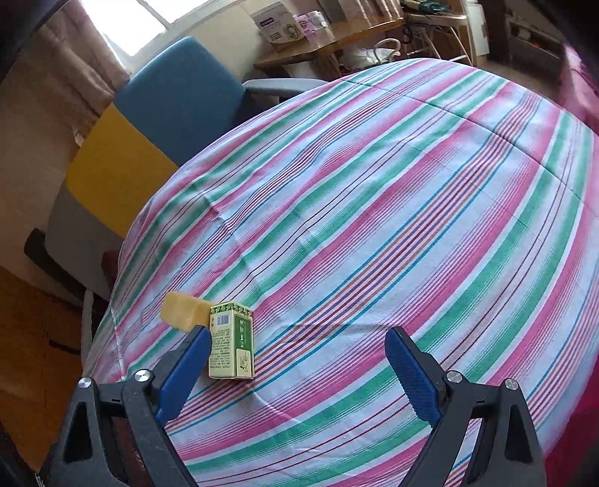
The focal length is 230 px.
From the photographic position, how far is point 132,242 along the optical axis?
0.383 meters

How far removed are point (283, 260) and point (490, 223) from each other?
204mm

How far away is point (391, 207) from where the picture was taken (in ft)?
0.656

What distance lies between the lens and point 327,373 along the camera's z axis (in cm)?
16.7

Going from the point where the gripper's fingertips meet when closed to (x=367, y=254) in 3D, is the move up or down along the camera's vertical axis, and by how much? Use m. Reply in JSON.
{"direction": "up", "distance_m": 0.043}

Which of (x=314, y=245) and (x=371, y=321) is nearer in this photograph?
(x=371, y=321)

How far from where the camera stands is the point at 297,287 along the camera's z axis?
0.214 meters

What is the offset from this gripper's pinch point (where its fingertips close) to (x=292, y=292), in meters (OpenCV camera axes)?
(-0.006, -0.008, 0.086)

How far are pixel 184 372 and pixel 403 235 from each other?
187mm

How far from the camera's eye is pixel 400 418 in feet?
0.407

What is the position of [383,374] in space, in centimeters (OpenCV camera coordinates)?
(6.3, 8.2, 14.6)

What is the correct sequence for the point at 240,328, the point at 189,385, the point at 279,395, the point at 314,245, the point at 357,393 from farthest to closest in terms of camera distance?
the point at 314,245
the point at 240,328
the point at 279,395
the point at 357,393
the point at 189,385

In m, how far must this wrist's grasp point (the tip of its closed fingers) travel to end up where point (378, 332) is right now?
0.071

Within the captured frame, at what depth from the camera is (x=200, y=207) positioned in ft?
1.066

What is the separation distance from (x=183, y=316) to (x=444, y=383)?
21.0 cm

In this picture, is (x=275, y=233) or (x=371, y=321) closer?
(x=371, y=321)

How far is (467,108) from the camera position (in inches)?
7.63

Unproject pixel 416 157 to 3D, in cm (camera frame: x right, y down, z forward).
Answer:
(12.8, -11.3, 20.6)

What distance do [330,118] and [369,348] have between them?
1.038 ft

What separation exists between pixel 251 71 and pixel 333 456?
1310 millimetres

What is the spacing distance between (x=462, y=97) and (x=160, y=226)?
20.33 inches

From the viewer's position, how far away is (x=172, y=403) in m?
0.065

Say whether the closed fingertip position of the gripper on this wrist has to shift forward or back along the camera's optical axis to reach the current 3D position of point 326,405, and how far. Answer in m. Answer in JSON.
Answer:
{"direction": "forward", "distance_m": 0.025}

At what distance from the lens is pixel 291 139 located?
318 millimetres

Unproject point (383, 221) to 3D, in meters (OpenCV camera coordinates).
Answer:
(0.078, -0.037, 0.198)

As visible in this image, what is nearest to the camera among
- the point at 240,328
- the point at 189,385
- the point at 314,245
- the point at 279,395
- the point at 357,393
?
the point at 189,385

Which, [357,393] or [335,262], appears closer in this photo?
[357,393]
